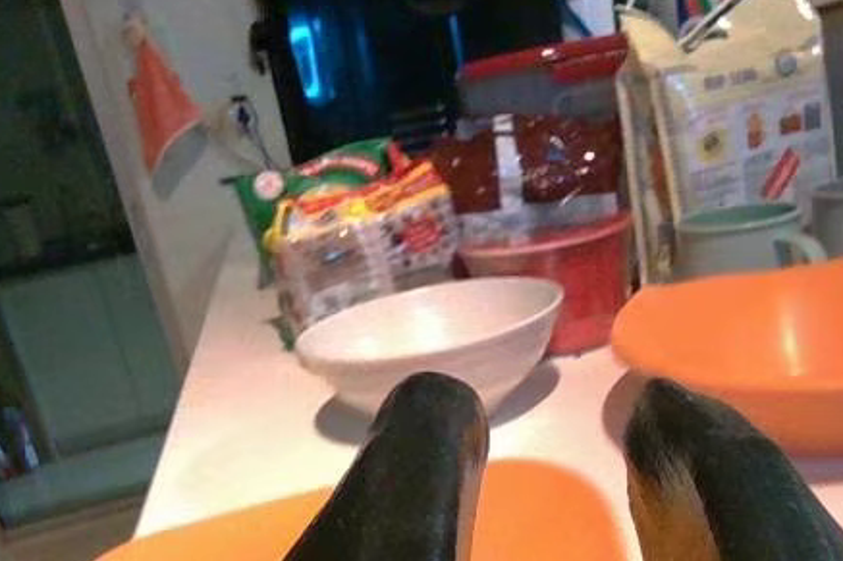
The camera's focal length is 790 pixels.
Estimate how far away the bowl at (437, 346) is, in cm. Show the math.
Physical span ≈ 14.8 cm
Opposite edges: (296, 346), (546, 346)
Apparent span = 546 - 296 = 250 px
Distance = focal length * physical span / apparent span = 790 * 14.8 / 250 = 46.8 cm
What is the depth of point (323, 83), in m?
0.71
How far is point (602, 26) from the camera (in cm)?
77.6
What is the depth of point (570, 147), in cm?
61.0
